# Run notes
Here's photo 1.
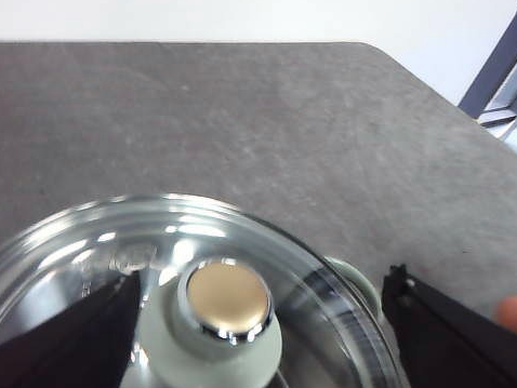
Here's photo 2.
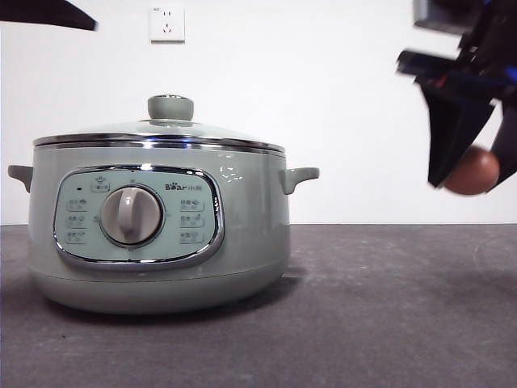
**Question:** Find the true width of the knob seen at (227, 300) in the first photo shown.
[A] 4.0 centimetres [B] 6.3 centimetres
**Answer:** A

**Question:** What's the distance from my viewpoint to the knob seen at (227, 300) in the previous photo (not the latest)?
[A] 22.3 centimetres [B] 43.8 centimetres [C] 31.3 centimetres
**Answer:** A

